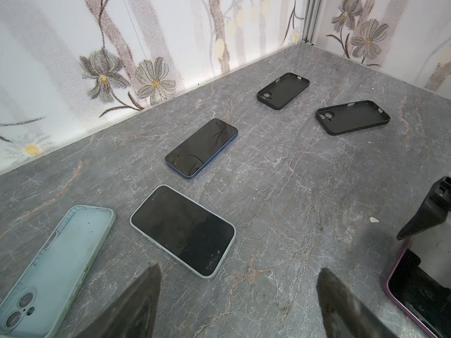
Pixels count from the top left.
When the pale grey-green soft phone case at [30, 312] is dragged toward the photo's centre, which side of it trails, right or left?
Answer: left
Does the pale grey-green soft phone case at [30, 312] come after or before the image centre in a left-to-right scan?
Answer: before
